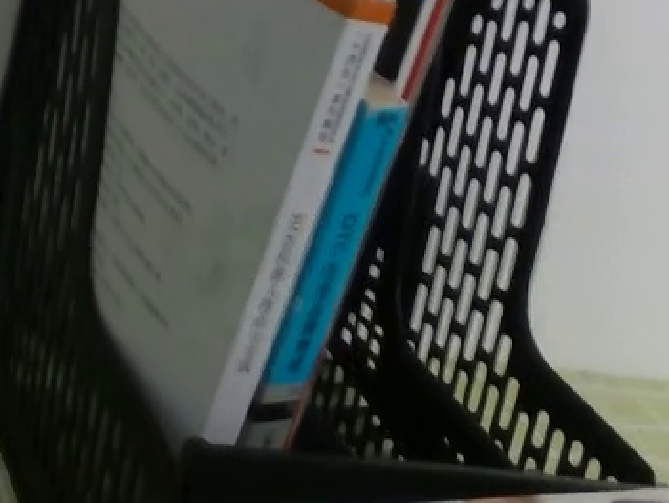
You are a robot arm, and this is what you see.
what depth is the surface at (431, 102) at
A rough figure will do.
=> Approximately 66 centimeters
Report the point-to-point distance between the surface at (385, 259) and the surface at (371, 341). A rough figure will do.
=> Approximately 5 centimeters
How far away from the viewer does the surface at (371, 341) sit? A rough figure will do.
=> Approximately 63 centimeters
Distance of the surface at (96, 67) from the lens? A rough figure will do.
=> Approximately 47 centimeters
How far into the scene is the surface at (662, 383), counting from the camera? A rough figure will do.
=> Approximately 90 centimeters
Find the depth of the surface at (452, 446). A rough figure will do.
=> Approximately 56 centimeters
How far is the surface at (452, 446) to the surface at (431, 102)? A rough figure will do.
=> Approximately 20 centimeters
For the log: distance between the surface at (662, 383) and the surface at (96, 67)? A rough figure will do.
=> Approximately 58 centimeters
